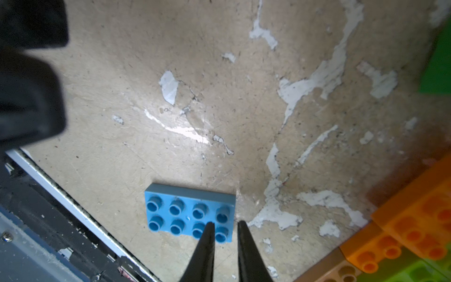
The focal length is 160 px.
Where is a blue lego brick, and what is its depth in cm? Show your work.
Pixel: (185, 212)
Edges: (145, 206), (233, 220)
Apparent size = √((233 - 145)² + (220 - 206)²) = 89 px
Physical size ≈ 6.2 cm
Distance from the camera = focal length × physical size / apparent size = 160 × 6.2 / 89 = 11.1 cm
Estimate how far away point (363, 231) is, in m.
0.108
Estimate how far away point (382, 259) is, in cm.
10.4
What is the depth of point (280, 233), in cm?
11.9
